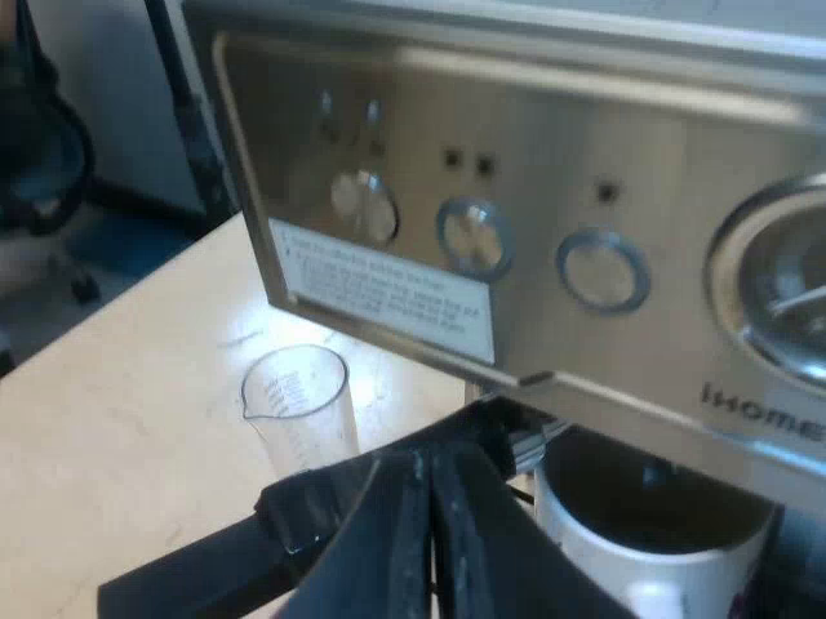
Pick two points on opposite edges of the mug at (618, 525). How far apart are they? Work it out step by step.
True size ≈ 7.9 cm
Edge pixels: (536, 493), (752, 578)
Size in pixels = √((752 − 536)² + (578 − 493)²) = 232 px
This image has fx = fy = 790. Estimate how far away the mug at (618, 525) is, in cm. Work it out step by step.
Depth = focal length × true size ÷ size in pixels = 790 × 7.9 ÷ 232 = 26.9 cm
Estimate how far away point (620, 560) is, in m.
0.254
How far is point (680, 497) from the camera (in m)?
0.268
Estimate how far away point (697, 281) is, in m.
0.152
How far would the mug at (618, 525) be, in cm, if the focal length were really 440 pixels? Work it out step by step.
Depth = focal length × true size ÷ size in pixels = 440 × 7.9 ÷ 232 = 15.0 cm
